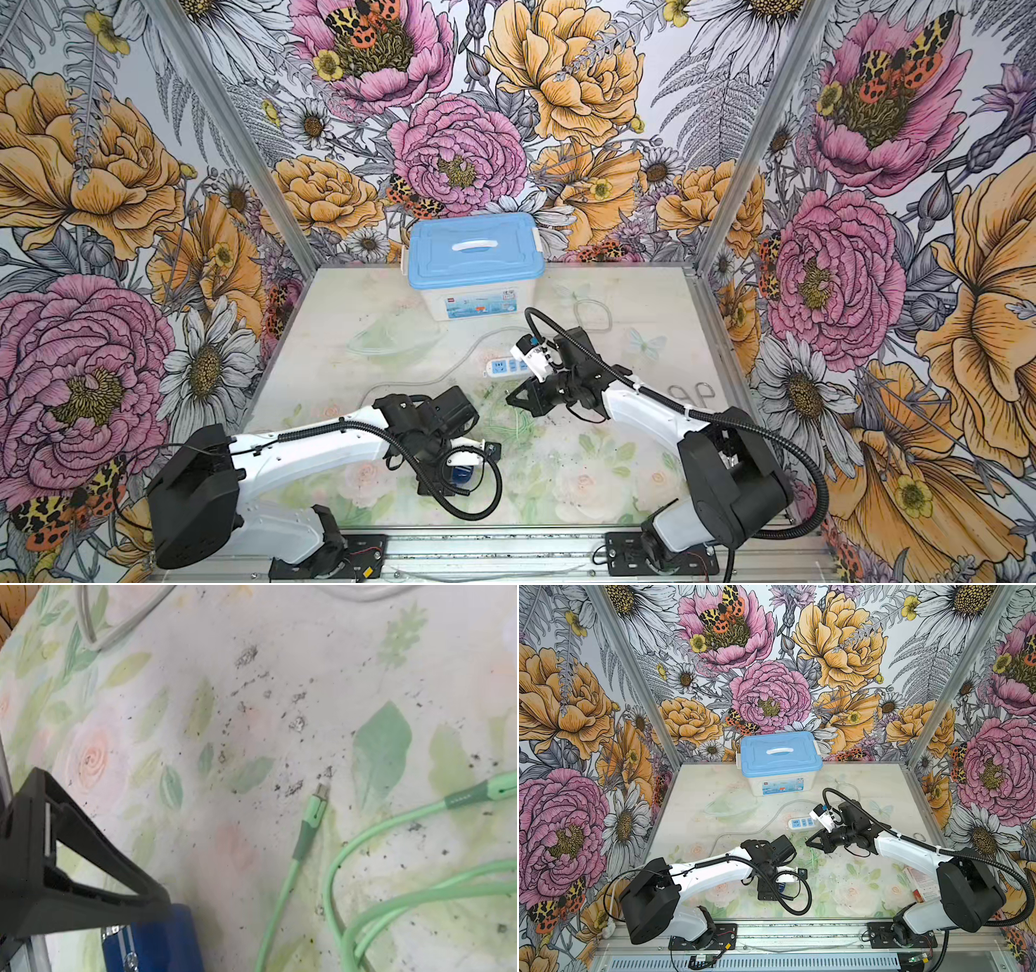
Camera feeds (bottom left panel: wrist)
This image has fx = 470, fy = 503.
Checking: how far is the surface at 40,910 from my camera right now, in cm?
18 centimeters
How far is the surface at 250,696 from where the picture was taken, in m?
0.30 meters
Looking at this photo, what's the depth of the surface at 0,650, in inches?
23 inches
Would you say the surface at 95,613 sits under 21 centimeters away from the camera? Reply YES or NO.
NO
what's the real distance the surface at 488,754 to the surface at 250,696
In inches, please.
6 inches
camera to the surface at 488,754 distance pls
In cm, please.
20 centimeters
